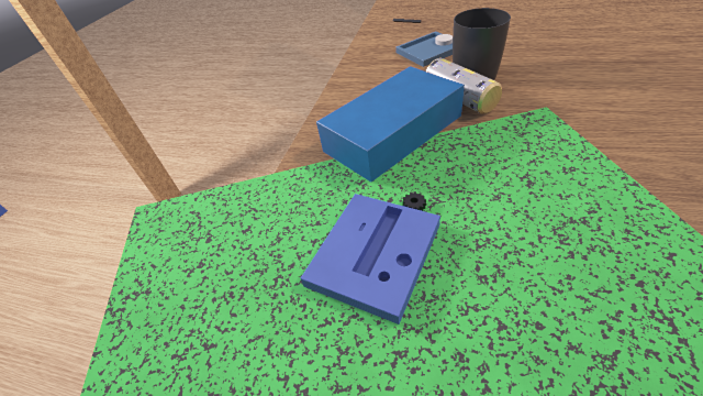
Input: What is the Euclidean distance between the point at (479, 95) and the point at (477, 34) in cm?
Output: 11.1
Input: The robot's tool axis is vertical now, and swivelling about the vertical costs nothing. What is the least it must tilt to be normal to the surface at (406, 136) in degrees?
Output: 90
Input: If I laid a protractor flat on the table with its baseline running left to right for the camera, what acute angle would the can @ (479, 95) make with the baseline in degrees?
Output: 57
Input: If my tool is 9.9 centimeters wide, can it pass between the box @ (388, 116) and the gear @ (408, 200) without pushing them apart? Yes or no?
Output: No
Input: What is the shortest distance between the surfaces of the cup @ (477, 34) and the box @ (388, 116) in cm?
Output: 8.3
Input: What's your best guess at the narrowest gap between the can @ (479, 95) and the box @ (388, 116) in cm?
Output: 1.2
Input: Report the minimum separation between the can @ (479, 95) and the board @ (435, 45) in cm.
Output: 7.2
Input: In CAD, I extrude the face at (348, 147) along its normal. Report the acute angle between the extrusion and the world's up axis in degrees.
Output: 89
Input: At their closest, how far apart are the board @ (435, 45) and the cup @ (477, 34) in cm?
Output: 5.4
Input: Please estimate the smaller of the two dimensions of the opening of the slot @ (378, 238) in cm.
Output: 2.1
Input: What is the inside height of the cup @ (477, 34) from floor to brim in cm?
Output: 9.9
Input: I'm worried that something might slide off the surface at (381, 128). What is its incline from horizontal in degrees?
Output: 0
